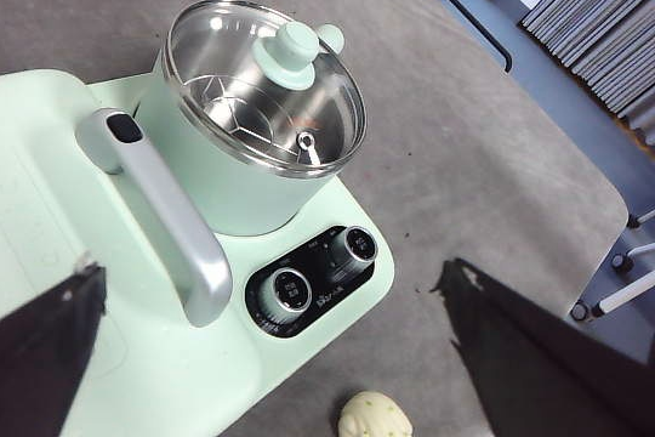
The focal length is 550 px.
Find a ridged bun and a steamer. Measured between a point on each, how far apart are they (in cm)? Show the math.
Ridged bun: at (374, 416), depth ~ 40.3 cm
Steamer: at (231, 194), depth ~ 36.5 cm
Offset across the image ~ 19.4 cm
Depth offset = 40.3 - 36.5 = 3.8 cm
Distance = sqrt(offset across the image**2 + depth offset**2) = sqrt(19.4**2 + 3.8**2) = 19.8 cm
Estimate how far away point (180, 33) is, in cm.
38.1
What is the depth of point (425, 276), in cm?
55.5
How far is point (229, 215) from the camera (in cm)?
38.3
